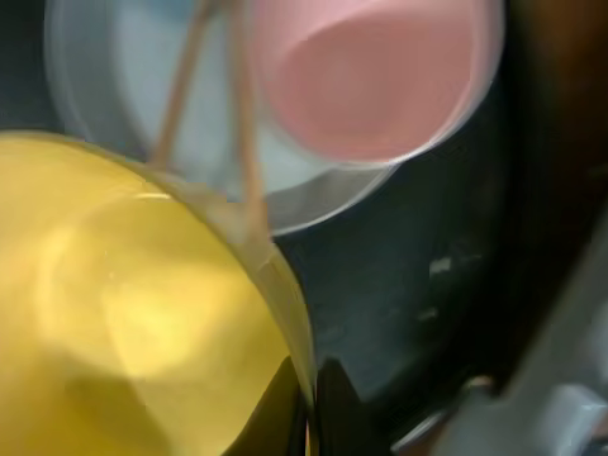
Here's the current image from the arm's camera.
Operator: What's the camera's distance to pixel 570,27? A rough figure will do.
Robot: About 0.20 metres from the camera.
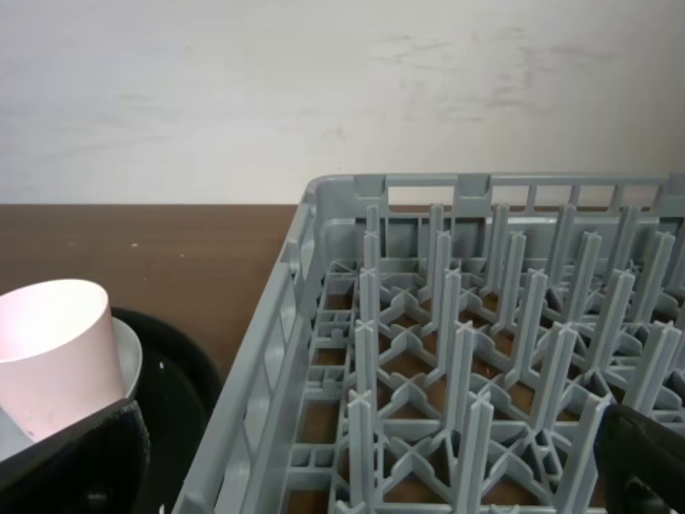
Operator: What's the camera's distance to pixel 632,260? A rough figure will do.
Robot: About 0.44 metres from the camera.
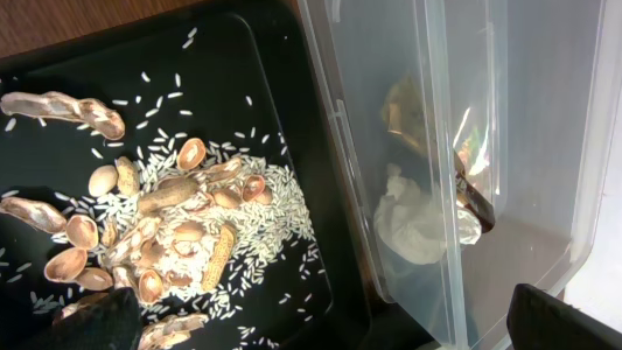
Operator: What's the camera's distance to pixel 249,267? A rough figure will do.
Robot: About 0.27 metres from the camera.
